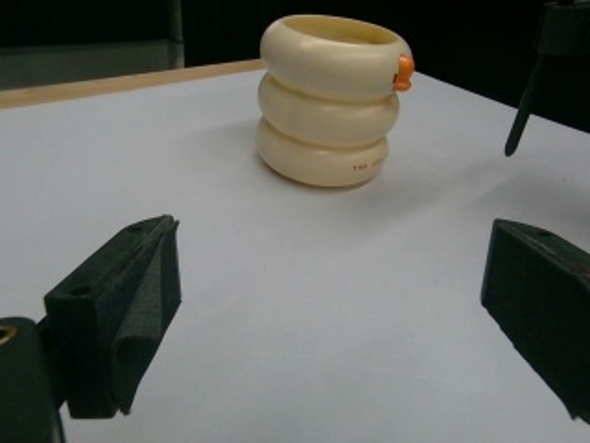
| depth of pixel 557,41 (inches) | 8.5 |
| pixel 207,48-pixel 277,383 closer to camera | pixel 277,383 |
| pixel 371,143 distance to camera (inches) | 10.9 |
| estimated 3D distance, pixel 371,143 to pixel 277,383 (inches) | 6.9 |
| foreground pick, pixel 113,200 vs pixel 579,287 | pixel 579,287 |
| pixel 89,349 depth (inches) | 2.6 |
